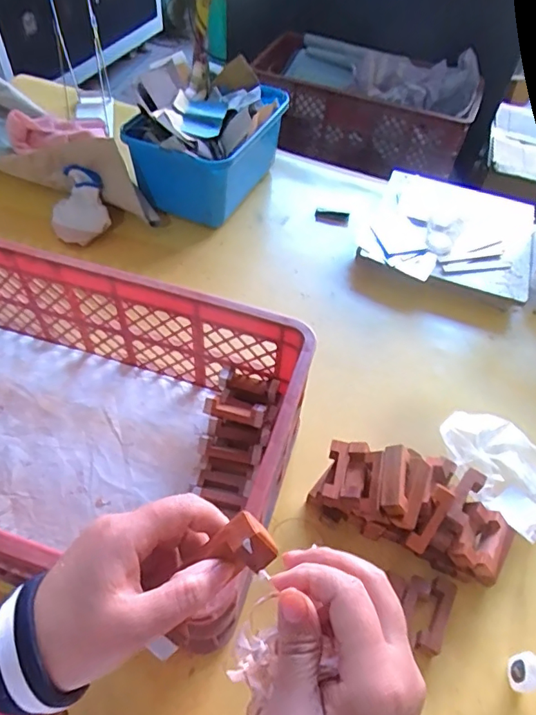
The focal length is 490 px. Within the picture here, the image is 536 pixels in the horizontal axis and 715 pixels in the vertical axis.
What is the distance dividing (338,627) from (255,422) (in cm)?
40.3

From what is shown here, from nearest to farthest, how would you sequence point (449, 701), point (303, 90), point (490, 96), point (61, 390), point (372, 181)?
point (449, 701)
point (61, 390)
point (372, 181)
point (303, 90)
point (490, 96)

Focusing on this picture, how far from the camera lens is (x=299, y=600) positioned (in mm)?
218

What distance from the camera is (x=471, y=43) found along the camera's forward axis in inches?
52.37

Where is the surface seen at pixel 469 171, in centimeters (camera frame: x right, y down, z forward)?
(69.5, -64.4, 170.1)

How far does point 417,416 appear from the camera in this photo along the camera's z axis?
2.383ft

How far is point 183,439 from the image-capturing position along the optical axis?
651 mm

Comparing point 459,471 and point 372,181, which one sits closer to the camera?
point 459,471

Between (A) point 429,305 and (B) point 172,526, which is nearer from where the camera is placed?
(B) point 172,526

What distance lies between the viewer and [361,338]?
0.798 metres

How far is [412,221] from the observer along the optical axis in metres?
0.906

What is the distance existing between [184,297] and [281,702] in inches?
17.37

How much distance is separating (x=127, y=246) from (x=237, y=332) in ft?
1.324

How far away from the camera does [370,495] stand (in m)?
0.542

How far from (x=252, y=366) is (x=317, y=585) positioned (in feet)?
1.389

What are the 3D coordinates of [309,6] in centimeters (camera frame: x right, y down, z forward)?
(12.6, -106.0, 149.1)

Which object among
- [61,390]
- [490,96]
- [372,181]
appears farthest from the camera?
[490,96]

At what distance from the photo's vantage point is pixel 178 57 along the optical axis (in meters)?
0.954

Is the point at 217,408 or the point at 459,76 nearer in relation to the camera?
the point at 217,408

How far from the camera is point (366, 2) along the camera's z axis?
1461 millimetres

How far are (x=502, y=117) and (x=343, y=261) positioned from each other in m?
1.019

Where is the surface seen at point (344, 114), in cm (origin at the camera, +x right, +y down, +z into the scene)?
(21.1, -67.0, 136.2)

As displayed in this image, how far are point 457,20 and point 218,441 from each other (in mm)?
1289
